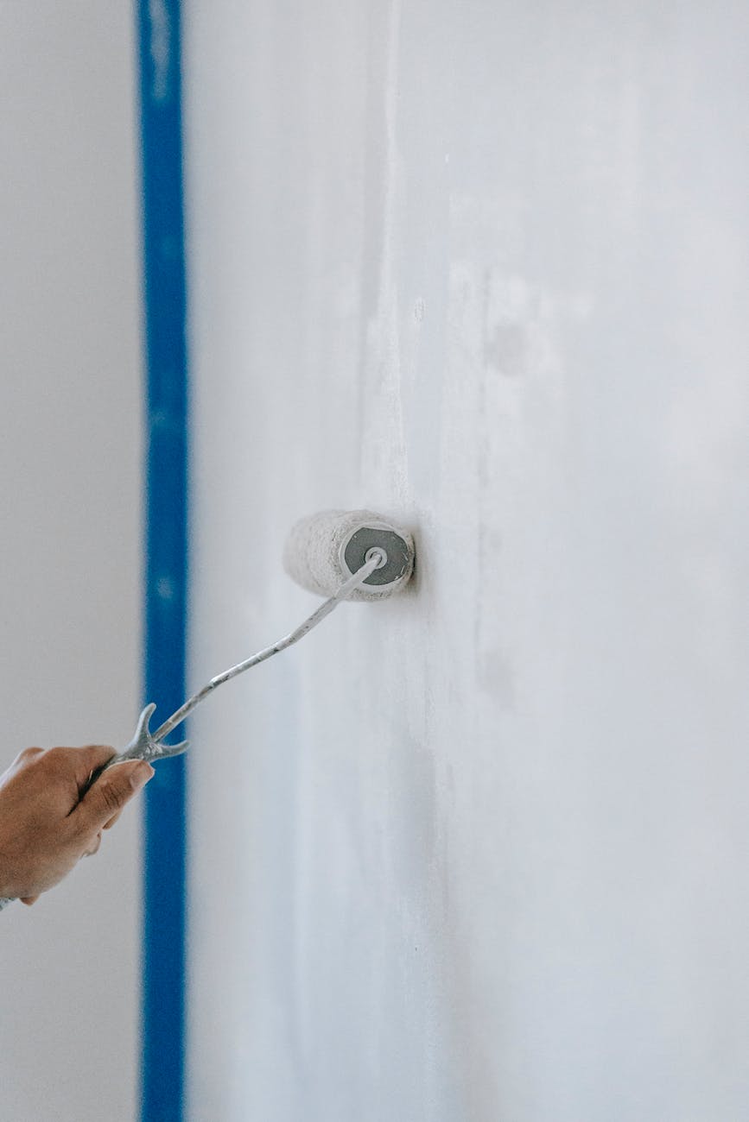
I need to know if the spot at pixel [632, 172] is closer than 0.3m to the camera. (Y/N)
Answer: N
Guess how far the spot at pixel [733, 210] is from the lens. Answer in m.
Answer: 0.605m
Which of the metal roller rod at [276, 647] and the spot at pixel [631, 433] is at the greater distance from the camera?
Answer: the metal roller rod at [276, 647]
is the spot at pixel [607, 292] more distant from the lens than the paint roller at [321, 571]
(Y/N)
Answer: N
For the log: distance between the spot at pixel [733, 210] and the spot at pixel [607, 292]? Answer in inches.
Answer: 3.0in
